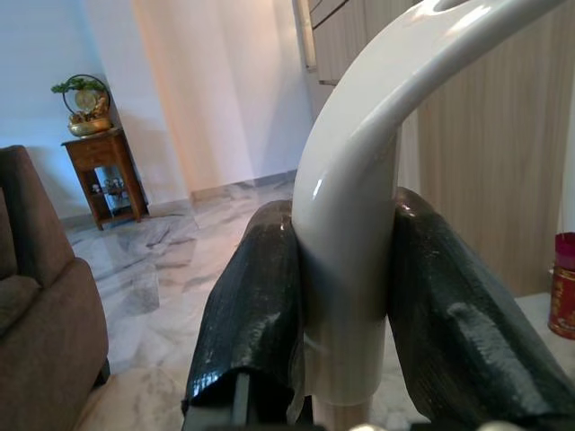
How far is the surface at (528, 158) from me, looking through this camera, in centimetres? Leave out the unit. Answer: 106.7
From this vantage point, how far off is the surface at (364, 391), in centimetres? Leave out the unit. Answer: 9.9
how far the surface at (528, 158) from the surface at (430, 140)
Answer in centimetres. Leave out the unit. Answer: 31.1
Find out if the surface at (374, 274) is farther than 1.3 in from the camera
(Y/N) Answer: Y
